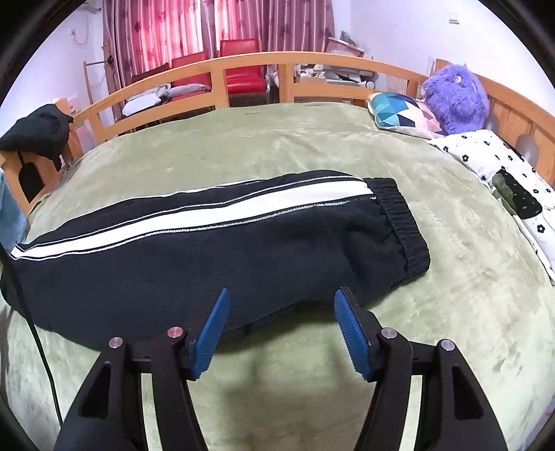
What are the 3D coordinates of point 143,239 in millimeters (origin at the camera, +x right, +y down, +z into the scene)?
(-203, 4, 268)

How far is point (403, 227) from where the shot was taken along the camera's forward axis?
234 mm

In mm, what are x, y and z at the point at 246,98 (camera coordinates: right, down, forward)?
(-262, -1031, 1351)

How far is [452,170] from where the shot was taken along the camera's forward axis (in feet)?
1.507

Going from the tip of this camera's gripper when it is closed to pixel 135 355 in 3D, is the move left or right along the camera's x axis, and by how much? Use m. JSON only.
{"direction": "left", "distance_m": 0.060}

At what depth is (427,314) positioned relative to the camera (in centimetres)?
20.1

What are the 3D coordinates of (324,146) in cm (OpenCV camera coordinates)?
(10.8, -22.9, 50.4)

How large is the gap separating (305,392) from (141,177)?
22.42 inches

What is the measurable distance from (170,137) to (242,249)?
0.611 metres

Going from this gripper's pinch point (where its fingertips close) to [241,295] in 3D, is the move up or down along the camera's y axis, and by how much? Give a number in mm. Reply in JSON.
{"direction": "down", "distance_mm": 23}

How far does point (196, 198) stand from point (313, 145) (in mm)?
332

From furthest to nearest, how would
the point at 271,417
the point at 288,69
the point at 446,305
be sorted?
the point at 288,69, the point at 446,305, the point at 271,417

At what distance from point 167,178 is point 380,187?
43.8 centimetres

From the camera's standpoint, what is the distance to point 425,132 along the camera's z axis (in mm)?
602

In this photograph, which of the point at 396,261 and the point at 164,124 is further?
the point at 164,124

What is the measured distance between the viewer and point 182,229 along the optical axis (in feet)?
0.921

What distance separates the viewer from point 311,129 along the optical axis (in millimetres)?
589

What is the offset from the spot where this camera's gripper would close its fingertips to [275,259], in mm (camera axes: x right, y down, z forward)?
(-8, -11, 108)

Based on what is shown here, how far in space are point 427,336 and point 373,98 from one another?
901 mm

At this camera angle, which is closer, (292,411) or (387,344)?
(387,344)

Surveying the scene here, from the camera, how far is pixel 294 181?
0.299 meters

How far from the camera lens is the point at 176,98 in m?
1.295

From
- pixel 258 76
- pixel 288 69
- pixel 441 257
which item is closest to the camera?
pixel 441 257

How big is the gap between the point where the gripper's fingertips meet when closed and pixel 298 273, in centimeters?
9.4

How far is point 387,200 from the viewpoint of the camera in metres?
0.253

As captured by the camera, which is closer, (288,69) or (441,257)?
(441,257)

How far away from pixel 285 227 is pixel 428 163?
0.498 meters
